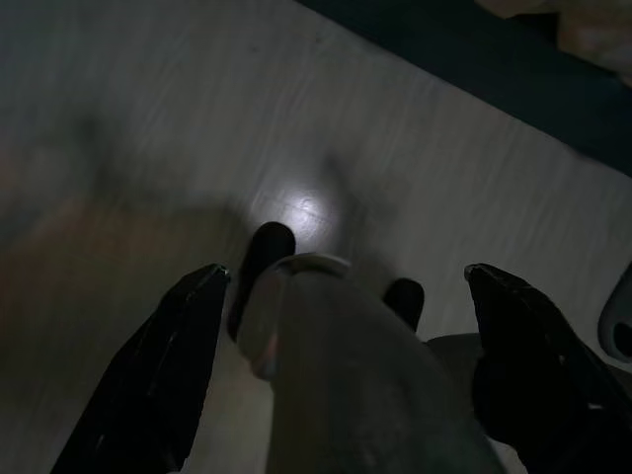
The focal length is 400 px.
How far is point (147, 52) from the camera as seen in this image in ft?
1.72

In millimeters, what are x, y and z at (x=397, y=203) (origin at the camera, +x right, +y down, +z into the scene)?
(118, -47, 620)

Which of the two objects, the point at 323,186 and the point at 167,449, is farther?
the point at 323,186

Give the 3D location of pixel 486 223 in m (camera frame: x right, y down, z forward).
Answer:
(0.269, -0.017, 0.654)

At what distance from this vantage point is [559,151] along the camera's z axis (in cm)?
66.2

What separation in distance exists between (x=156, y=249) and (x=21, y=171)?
195 millimetres

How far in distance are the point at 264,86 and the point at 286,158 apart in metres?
0.10

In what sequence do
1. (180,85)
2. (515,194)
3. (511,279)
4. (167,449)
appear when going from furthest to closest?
1. (515,194)
2. (180,85)
3. (511,279)
4. (167,449)

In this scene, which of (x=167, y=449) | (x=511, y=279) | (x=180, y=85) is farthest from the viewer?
(x=180, y=85)

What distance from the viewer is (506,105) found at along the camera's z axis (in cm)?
62.5

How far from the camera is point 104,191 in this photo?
1.770 ft

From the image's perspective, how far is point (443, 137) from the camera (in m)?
0.62

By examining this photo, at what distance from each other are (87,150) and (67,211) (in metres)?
0.09

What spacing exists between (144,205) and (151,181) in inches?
1.39

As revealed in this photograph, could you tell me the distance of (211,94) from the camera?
54.5 centimetres

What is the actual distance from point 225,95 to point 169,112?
78 mm

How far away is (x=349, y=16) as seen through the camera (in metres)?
0.56

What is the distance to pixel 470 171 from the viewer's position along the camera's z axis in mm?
638

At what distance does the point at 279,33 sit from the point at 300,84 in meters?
0.07

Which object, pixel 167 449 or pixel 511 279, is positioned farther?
pixel 511 279

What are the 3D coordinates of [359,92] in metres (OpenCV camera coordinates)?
(0.057, -0.207, 0.587)

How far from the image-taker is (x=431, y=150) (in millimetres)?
620

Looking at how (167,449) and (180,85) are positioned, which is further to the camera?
(180,85)
